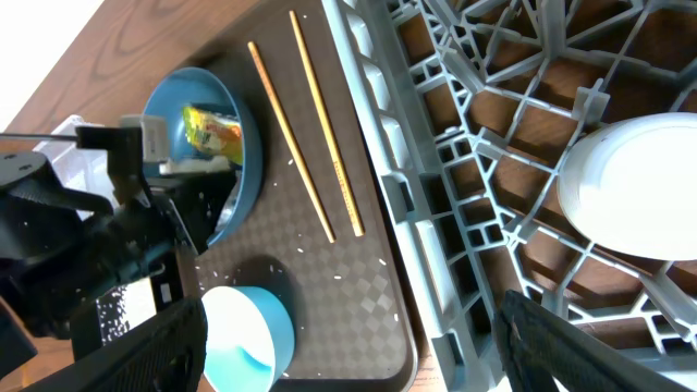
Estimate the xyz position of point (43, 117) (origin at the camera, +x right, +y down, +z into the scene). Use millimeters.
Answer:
(-625, -160, 724)

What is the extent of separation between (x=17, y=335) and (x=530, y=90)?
14.70 inches

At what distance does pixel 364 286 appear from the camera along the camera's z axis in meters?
0.325

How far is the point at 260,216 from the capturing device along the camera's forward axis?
1.290ft

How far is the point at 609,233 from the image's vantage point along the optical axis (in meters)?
0.147

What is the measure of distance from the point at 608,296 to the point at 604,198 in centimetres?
12.3

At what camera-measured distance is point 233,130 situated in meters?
0.390

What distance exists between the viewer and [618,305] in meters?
0.225

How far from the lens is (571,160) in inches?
7.01

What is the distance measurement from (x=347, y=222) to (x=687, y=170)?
0.240 metres

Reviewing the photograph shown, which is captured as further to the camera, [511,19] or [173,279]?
[173,279]

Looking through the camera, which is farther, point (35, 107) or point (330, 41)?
point (35, 107)

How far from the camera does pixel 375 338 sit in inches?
12.64

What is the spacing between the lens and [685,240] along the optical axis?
0.434 feet

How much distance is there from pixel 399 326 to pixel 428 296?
12.8cm

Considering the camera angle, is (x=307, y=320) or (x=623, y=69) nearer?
(x=623, y=69)

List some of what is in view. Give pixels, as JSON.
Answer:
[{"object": "dishwasher rack", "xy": [437, 207]}]

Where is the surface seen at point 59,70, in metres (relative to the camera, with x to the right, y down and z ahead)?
(-0.552, -0.240, 0.676)
